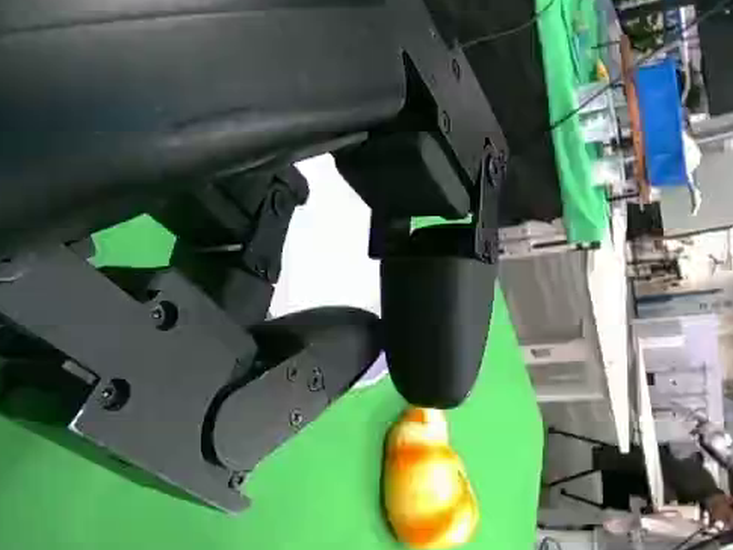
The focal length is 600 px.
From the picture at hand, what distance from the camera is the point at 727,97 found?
2142mm

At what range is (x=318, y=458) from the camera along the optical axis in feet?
1.10

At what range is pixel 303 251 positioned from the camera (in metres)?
0.34

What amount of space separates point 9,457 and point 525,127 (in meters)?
0.98

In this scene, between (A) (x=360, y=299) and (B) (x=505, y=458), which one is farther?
(B) (x=505, y=458)

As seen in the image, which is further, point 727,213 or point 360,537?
point 727,213

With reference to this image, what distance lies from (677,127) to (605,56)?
0.28m

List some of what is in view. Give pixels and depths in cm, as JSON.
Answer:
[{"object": "bread", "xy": [429, 481], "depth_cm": 38.2}, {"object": "plate", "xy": [322, 239], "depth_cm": 36.2}]

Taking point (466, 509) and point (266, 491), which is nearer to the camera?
point (266, 491)

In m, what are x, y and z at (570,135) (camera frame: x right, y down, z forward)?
(0.362, -0.249, 1.030)

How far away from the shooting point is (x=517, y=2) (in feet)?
3.10

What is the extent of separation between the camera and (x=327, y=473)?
1.118 ft

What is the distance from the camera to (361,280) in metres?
0.40

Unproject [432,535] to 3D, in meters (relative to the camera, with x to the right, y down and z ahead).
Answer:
(0.043, 0.168, 0.378)

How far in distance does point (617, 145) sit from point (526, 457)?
2.221ft

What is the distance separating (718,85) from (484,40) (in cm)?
171.3

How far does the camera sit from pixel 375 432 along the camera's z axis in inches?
15.70

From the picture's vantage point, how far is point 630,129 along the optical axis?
110.0cm
